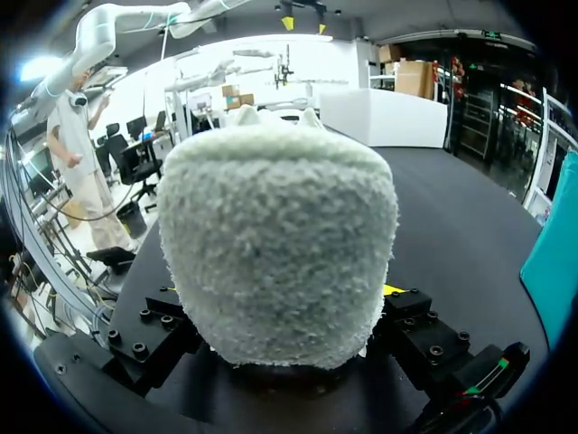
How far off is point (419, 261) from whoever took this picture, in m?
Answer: Roughly 0.135 metres.
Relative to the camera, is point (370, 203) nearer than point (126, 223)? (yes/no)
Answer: Yes.
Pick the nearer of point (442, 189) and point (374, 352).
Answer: Point (374, 352).
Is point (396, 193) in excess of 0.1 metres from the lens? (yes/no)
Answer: Yes.
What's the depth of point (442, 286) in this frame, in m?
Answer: Roughly 0.110 metres.
